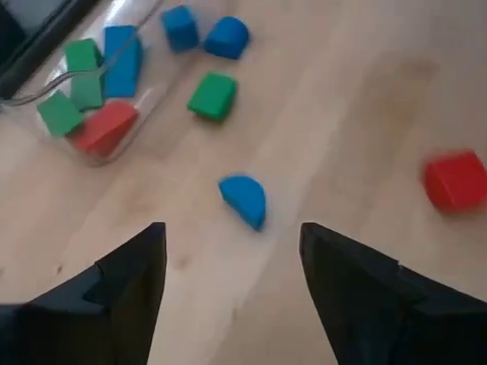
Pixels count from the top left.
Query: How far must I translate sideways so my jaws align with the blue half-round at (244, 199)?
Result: right by 1.8 centimetres
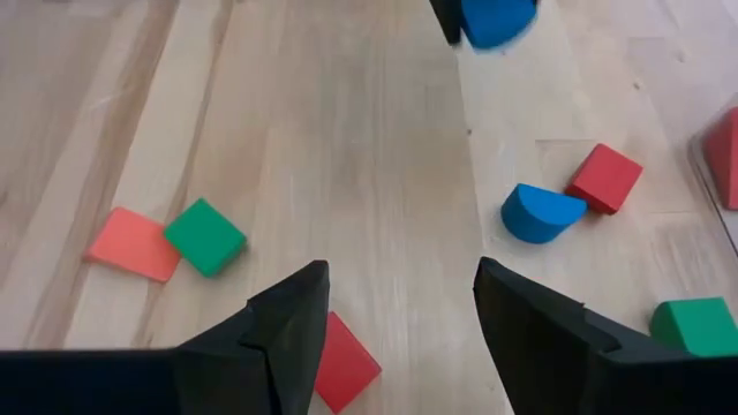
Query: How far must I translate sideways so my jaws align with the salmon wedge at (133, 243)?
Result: left by 14.2 centimetres
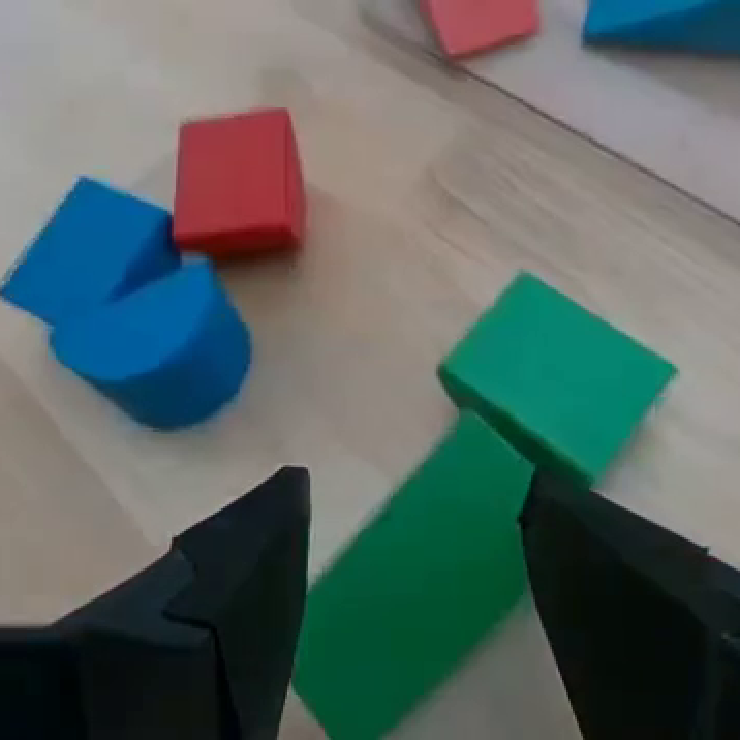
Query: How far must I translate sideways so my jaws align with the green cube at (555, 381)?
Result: right by 2.7 centimetres
